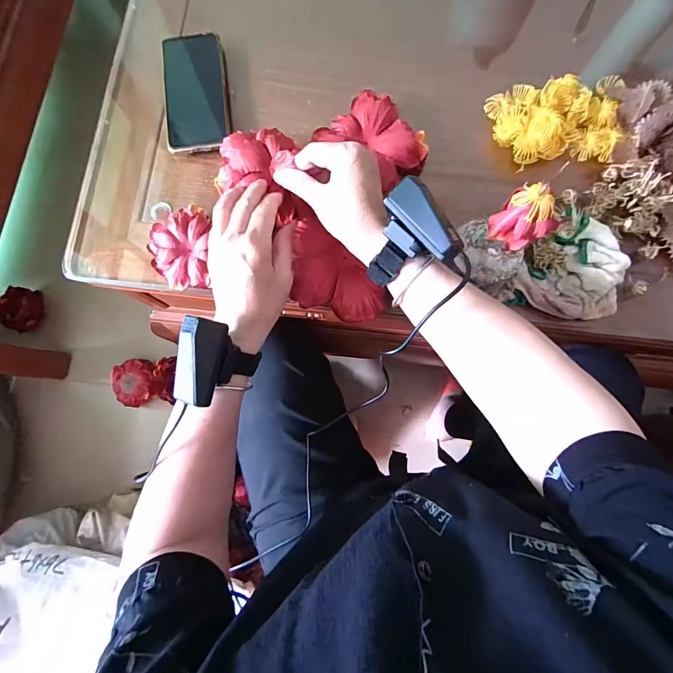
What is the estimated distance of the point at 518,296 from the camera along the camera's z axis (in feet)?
1.292

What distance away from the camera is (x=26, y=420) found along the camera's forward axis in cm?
85.7

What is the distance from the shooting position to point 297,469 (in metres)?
0.452

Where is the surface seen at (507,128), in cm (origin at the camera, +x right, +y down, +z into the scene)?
(20.0, -24.3, 41.7)

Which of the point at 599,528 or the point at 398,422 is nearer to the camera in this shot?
the point at 599,528

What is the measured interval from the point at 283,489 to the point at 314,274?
27.5 centimetres

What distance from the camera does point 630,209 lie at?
415 mm

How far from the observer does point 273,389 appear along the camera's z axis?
46.3 centimetres

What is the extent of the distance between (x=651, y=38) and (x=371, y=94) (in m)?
0.467

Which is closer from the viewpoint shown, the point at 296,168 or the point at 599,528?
the point at 599,528

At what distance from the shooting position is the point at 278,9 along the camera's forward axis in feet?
1.858

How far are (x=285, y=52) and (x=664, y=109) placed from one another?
545mm

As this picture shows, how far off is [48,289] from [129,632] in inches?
37.60

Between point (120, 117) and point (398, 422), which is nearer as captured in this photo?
point (120, 117)

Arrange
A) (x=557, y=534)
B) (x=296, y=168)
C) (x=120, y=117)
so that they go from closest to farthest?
(x=557, y=534)
(x=296, y=168)
(x=120, y=117)

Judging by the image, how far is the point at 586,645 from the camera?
0.162 meters

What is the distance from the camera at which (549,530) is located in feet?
0.738

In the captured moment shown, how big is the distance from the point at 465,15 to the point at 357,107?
40.8 cm

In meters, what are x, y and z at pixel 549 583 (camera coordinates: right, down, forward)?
(0.113, 0.131, 0.189)

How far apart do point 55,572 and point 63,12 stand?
1164 mm

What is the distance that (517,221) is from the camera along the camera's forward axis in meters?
0.269

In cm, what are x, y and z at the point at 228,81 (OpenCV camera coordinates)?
(-13.8, -32.7, 45.7)

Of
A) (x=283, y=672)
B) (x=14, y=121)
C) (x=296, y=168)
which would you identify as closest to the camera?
(x=283, y=672)
